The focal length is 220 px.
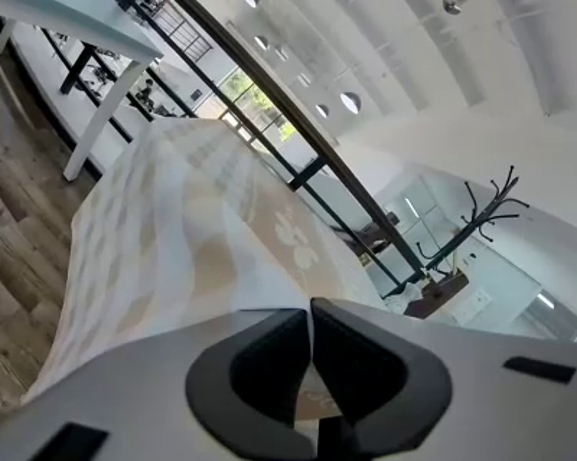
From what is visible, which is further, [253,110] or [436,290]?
[253,110]

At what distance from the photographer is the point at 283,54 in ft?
16.11

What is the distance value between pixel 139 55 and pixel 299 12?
535.4 cm

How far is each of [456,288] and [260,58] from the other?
706.9 centimetres

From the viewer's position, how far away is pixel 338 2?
271.1 cm

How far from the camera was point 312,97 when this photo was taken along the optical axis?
5.58m

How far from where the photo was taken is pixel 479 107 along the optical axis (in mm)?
2394

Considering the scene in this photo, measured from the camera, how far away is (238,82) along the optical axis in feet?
18.60

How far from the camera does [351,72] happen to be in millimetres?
4271

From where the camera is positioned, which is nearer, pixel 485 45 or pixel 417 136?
pixel 485 45

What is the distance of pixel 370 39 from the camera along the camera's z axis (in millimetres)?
3040

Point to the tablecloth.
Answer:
[209,218]

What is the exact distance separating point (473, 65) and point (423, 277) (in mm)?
3324

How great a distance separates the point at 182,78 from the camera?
5.18m

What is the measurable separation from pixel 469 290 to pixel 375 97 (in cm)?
461.5

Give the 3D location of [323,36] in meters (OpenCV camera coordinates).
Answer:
(0.734, -4.467, 3.810)

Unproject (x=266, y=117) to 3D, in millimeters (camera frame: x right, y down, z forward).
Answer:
(-739, -3432, 6092)

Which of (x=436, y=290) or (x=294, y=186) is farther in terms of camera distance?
(x=436, y=290)
